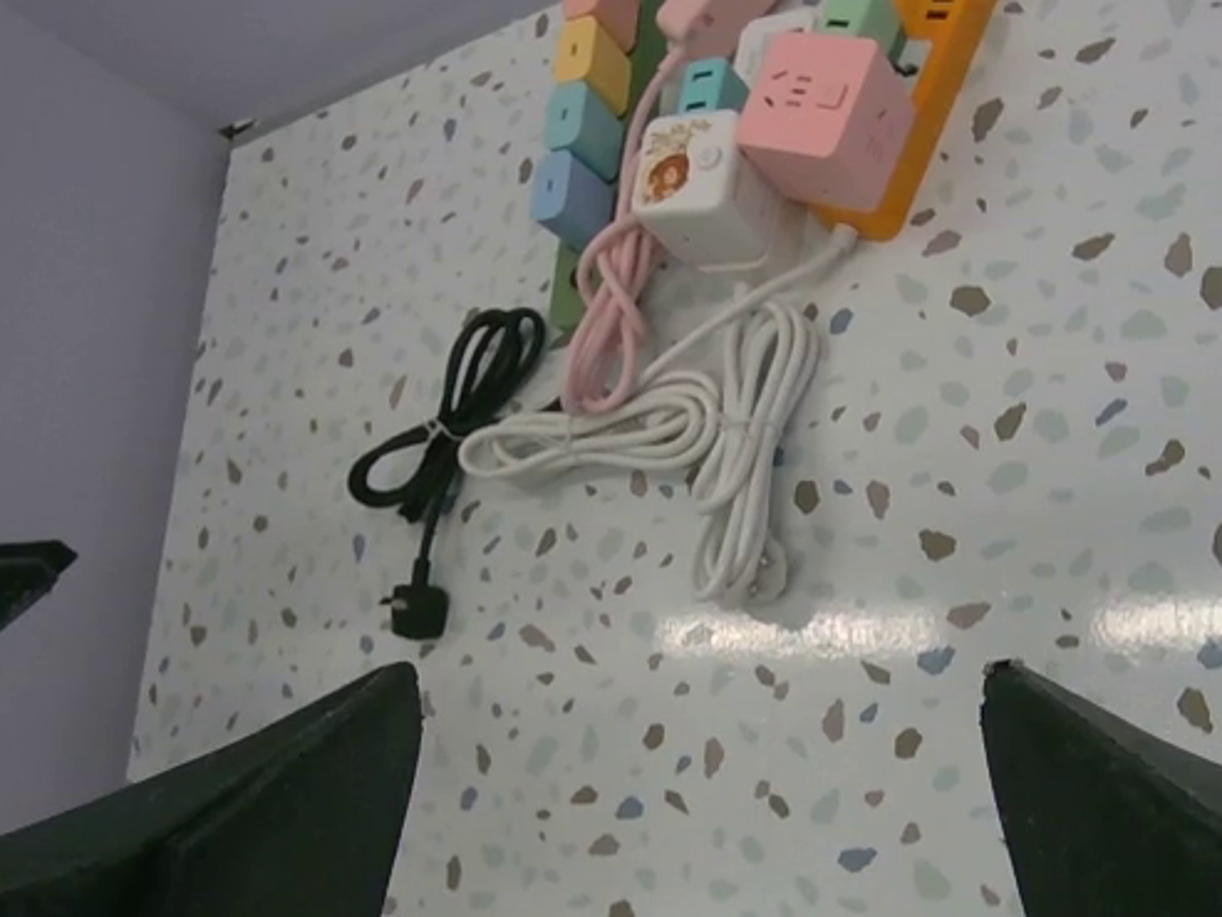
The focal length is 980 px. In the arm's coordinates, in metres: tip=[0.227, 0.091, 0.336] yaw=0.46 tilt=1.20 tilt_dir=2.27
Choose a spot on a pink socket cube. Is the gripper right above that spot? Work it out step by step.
Pink socket cube: pixel (829, 110)
Going straight down, the gripper lands at: (1103, 778)
Gap right in the image ≈ -0.074 m
Gap up in the image ≈ 0.300 m
Image right, in the arm's axes = (cos(yaw), sin(yaw)) = (cos(0.46), sin(0.46)) = (0.896, 0.444)
Image up, in the arm's axes = (-sin(yaw), cos(yaw)) = (-0.444, 0.896)
Move = gap right × image right + gap up × image up = -0.074 × (0.896, 0.444) + 0.300 × (-0.444, 0.896) = (-0.200, 0.236) m
New position = tip + move = (0.227, 0.091) + (-0.200, 0.236) = (0.027, 0.327) m
Length of the move = √((-0.200)² + 0.236²) = 0.309 m
Lined up (within 0.02 m)? 0.309 ≥ 0.02, so no
